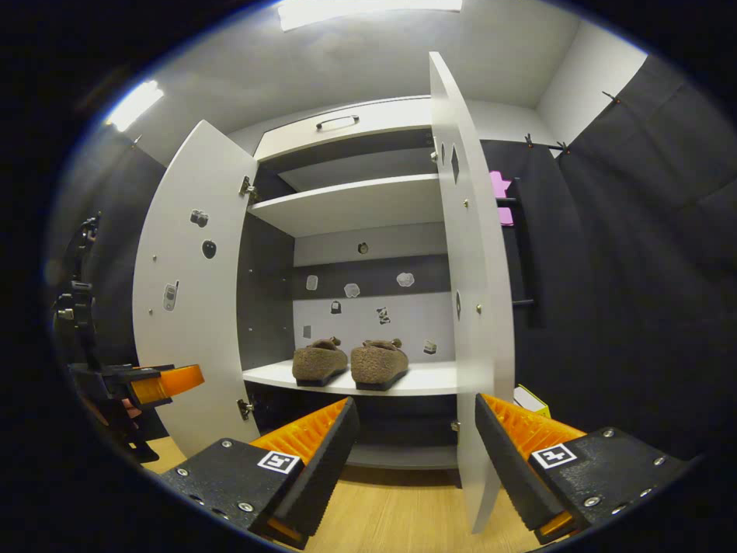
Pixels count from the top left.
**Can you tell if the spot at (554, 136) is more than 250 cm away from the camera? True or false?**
false

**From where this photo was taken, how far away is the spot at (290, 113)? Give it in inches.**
Roughly 71.0 in from the viewpoint.

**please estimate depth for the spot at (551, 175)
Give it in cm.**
It's roughly 84.8 cm from the lens.

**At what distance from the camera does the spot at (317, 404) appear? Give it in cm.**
The depth is 71.3 cm.

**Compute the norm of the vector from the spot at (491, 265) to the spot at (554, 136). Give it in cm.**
My estimate is 213.8 cm.

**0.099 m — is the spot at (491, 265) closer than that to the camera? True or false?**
false

